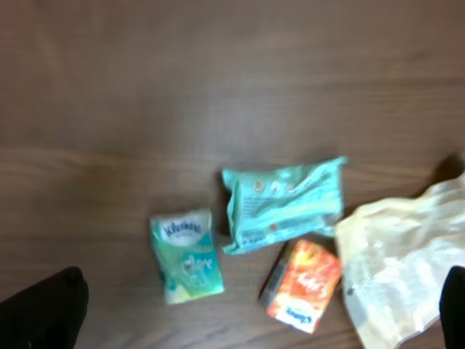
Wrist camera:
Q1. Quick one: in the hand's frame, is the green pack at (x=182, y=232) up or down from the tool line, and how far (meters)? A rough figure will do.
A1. Down 0.08 m

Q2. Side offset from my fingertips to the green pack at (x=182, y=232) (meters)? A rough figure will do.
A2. Left 0.05 m

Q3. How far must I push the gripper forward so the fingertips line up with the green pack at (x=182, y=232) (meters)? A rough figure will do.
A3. About 0.14 m

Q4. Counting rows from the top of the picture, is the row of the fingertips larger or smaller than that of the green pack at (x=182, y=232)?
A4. Larger

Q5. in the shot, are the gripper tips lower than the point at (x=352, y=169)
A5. Yes

